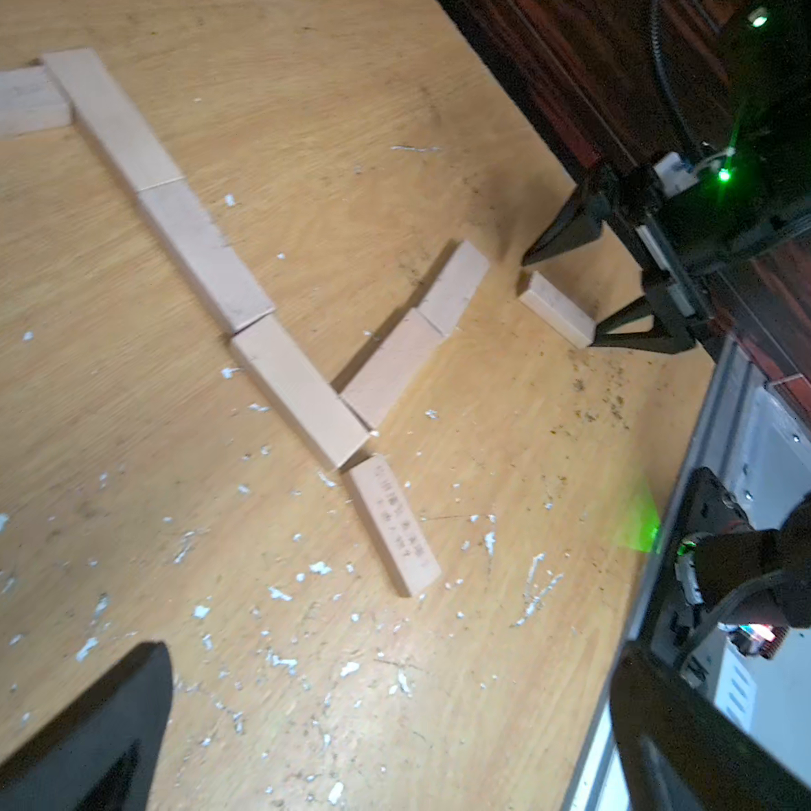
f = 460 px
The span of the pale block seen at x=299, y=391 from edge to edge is 0.031 m.
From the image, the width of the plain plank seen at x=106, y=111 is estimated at 0.031 m.
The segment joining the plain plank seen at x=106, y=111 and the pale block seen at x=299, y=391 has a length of 0.184 m.
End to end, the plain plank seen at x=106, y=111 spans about 0.088 m.
